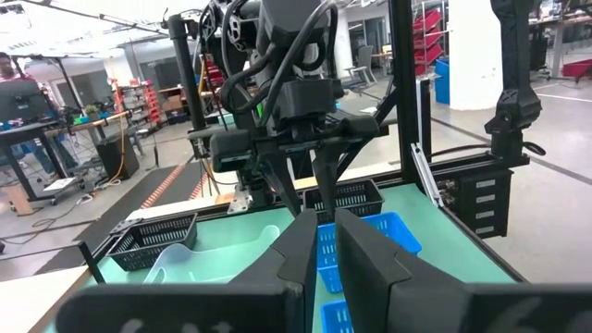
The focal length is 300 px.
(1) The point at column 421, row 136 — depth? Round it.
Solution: 67cm
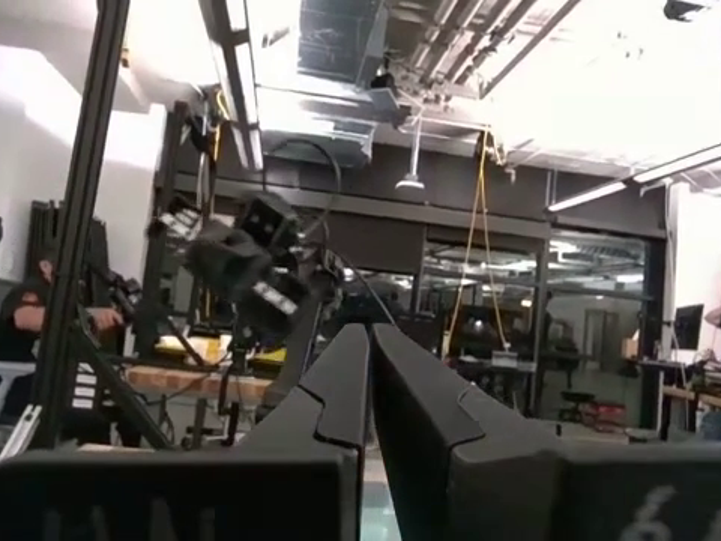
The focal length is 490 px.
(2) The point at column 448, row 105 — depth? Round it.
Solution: 384cm
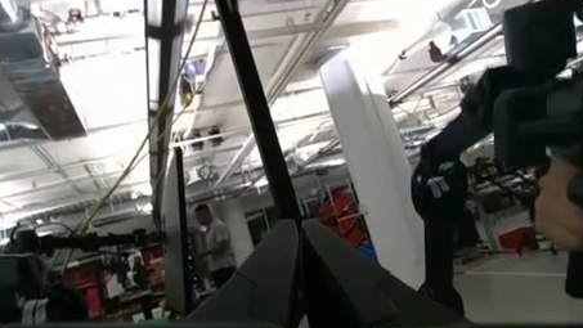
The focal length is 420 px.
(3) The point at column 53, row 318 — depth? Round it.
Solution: 47cm
